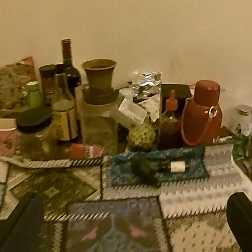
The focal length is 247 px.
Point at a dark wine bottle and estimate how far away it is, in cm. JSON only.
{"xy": [69, 65], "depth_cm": 65.4}
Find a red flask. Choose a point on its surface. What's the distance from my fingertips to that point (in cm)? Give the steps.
Where the fingertips would meet: at (134, 192), depth ≈ 13.1 cm
Red flask: at (201, 115), depth ≈ 57.3 cm
Forward = object depth - fingertip depth = 57.3 - 13.1 = 44.2 cm
Right of the fingertips ≈ 15.9 cm
Down from the fingertips ≈ -6.6 cm
Straight-line distance = sqrt(forward^2 + right^2 + down^2) = sqrt(44.2^2 + 15.9^2 + (-6.6)^2) = 47.4 cm
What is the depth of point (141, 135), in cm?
63.6
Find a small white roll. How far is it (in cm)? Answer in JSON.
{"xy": [177, 167], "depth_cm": 57.7}
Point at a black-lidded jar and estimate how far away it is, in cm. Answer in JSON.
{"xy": [33, 131], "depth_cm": 51.2}
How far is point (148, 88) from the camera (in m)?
0.839
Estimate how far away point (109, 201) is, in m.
0.508
